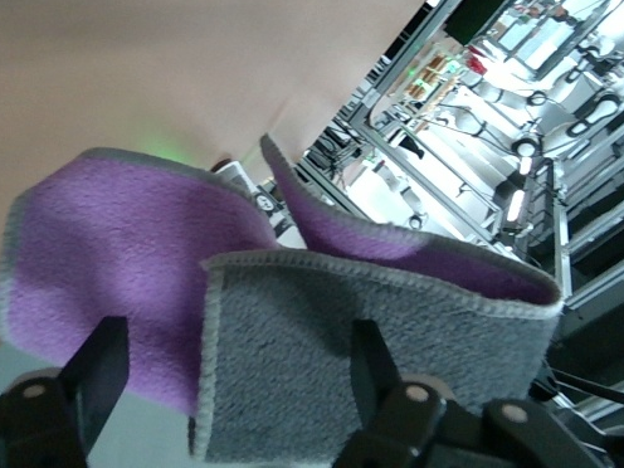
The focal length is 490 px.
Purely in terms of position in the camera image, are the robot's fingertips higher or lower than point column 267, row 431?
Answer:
higher
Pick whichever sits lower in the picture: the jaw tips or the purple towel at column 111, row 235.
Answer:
the jaw tips
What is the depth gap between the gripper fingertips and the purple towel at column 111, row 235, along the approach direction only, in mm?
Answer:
roughly 19 millimeters
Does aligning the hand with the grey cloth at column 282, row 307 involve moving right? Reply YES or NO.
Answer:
YES
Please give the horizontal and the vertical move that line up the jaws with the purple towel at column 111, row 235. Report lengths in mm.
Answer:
left 48 millimeters, then up 37 millimeters
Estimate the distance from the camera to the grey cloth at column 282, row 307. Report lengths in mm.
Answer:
roughly 161 millimeters
